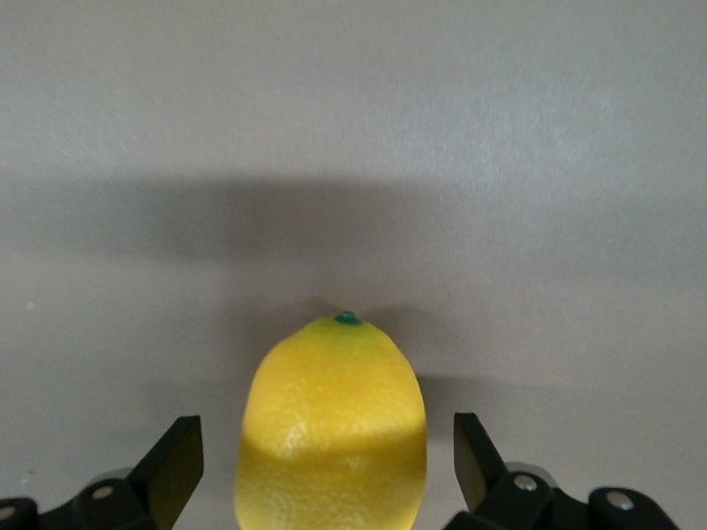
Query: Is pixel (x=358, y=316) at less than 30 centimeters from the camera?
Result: yes
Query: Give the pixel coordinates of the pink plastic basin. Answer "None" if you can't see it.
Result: None
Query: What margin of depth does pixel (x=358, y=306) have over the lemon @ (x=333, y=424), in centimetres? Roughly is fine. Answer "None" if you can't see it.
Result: about 5 centimeters
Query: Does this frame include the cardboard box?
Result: no
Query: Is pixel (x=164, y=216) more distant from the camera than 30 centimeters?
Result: no
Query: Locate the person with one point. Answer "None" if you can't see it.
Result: None
